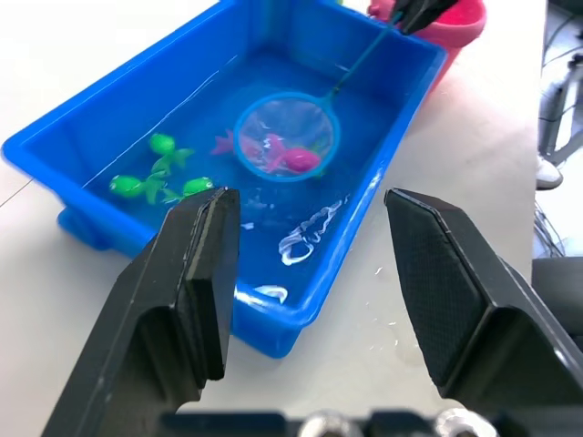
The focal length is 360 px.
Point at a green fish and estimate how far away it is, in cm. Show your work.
Pixel: (162, 145)
Opposite edges: (155, 172), (174, 141)
Span in the image = √((174 - 155)² + (172 - 141)²) = 36 px
Real span ≈ 2.6 cm
Distance = focal length · real span / span in the image = 360 · 2.6 / 36 = 26.0 cm
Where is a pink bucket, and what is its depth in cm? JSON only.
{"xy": [466, 26], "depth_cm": 27.9}
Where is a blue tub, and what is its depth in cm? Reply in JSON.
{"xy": [284, 214], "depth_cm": 24.7}
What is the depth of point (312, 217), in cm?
24.9
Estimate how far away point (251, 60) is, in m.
0.339
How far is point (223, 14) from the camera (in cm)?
27.3
